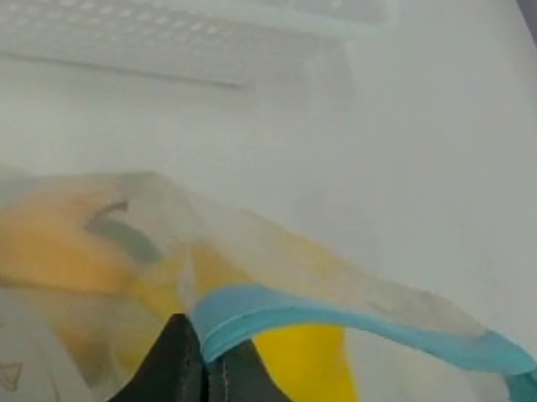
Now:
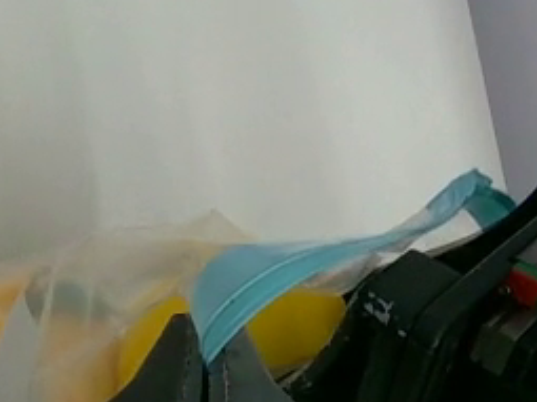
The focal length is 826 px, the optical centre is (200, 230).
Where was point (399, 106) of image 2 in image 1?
out of view
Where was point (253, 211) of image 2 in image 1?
out of view
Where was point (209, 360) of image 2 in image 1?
on the gripper
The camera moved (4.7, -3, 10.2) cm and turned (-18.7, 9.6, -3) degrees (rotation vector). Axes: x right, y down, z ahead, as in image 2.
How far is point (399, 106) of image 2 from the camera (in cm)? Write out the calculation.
In image 1: out of view, so can't triangulate
Depth by eye ≈ 54.3 cm
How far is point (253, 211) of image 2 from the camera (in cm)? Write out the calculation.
In image 1: out of view, so can't triangulate
Depth by eye ≈ 43.0 cm
